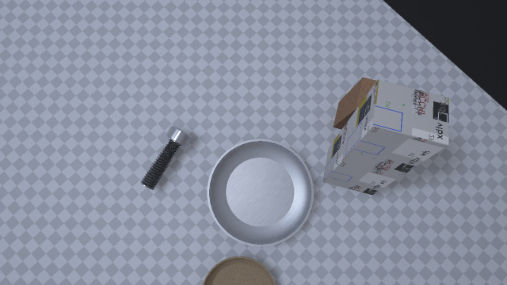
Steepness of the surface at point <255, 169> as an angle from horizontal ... 0°
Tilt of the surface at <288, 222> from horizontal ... 22°
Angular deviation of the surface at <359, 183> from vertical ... 16°
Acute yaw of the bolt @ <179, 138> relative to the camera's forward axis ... 29°
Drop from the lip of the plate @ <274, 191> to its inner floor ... 1.3 centimetres
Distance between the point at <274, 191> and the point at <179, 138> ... 13.9 centimetres
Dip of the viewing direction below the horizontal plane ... 81°
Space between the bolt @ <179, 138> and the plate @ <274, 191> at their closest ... 4.4 centimetres
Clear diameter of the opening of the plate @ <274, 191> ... 12.9 centimetres
